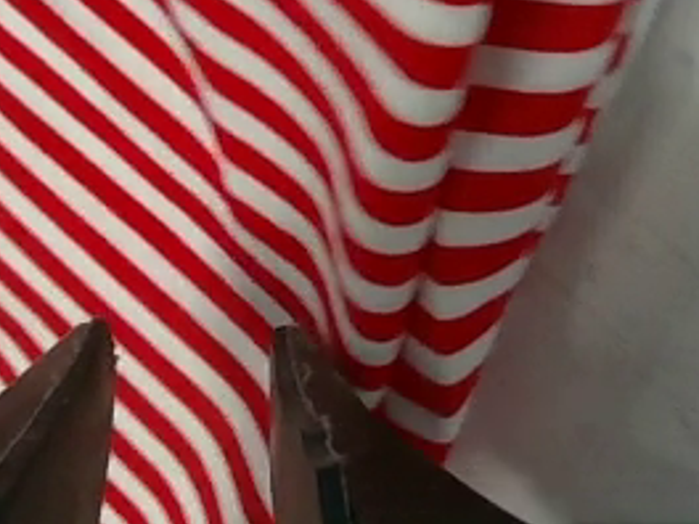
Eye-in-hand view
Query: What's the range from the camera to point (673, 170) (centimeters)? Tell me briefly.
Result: Close to 12.4 centimeters.
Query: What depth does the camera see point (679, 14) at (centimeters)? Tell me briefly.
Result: The depth is 12.0 centimeters.
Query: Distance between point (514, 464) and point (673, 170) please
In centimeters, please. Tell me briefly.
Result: About 4.8 centimeters apart.
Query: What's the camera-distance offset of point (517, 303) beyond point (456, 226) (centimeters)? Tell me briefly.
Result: Point (517, 303) is farther by 2.3 centimeters.
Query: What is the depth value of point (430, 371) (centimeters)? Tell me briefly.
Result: Close to 13.3 centimeters.
